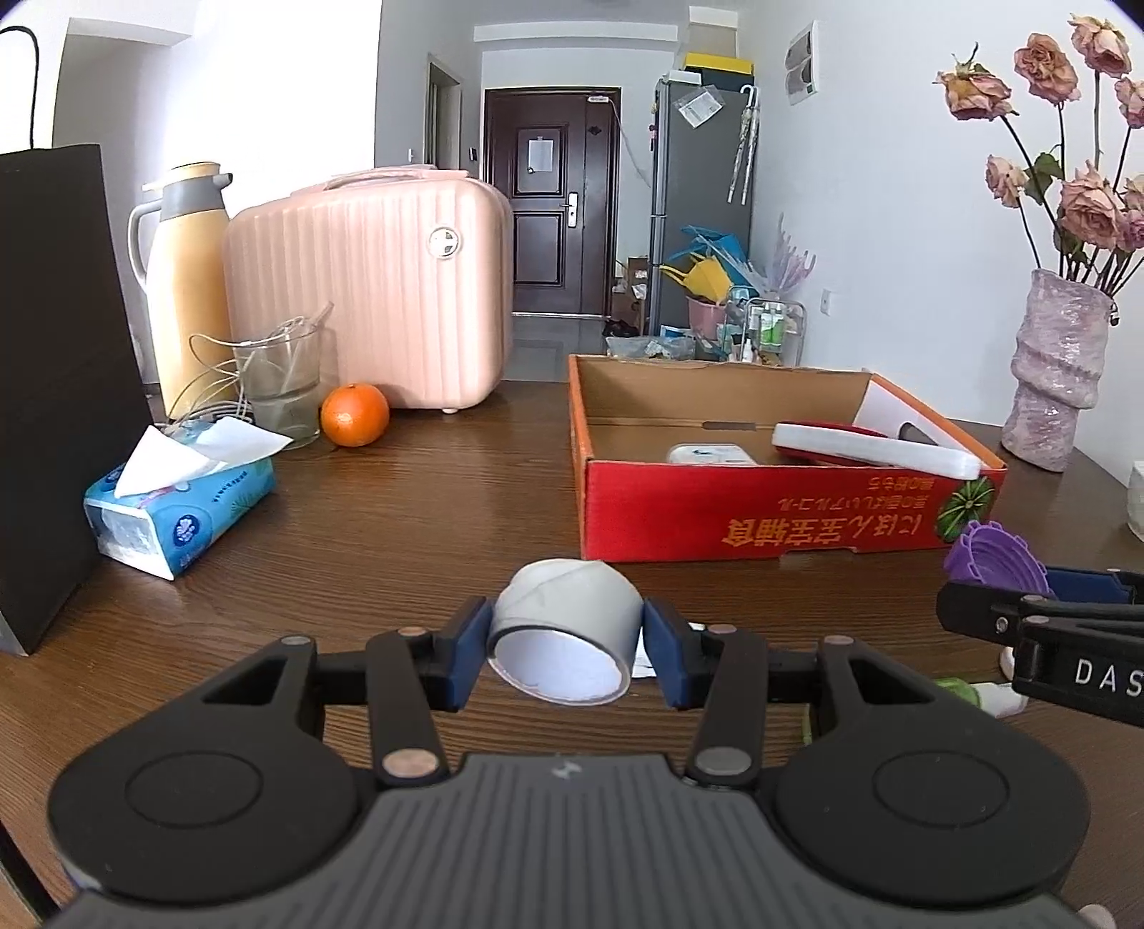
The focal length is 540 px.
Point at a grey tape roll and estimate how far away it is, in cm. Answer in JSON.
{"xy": [565, 620], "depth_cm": 13.1}
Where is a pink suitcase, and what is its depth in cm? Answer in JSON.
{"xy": [407, 249], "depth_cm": 44.7}
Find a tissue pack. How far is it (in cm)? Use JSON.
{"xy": [161, 530], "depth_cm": 26.7}
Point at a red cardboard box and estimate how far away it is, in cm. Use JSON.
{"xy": [645, 507], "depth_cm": 30.5}
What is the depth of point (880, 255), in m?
1.292
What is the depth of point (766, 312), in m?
1.832
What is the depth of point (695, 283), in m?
2.555
